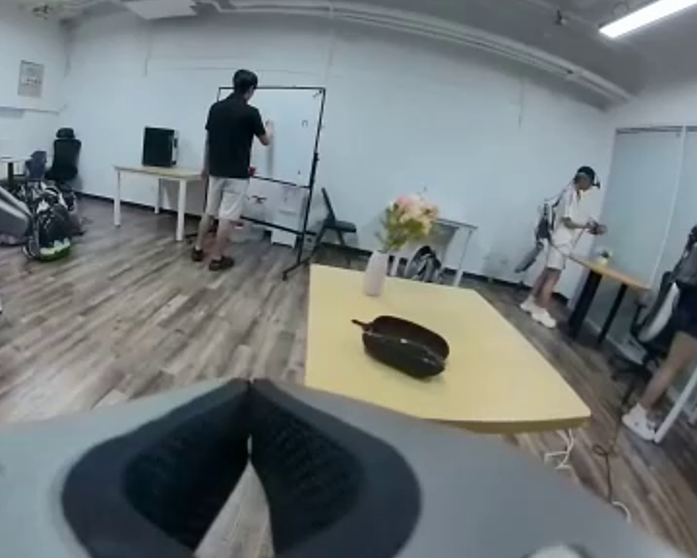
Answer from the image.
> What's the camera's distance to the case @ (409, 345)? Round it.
0.6 m
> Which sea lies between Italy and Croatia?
The Adriatic Sea.
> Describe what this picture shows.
A wide-angle view of a room with a wood-look floor, where one person stands at a whiteboard, others are on the right, and a table in the middle holds a vase of flowers and a dark, rounded object.
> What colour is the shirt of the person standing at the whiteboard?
The person's shirt is black.
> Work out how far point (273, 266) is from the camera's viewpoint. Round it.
2.9 m
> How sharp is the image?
Somewhat soft, with little fine detail.
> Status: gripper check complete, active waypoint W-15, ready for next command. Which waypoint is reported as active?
The active waypoint is W-15.
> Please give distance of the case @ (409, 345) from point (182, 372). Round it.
1.2 m
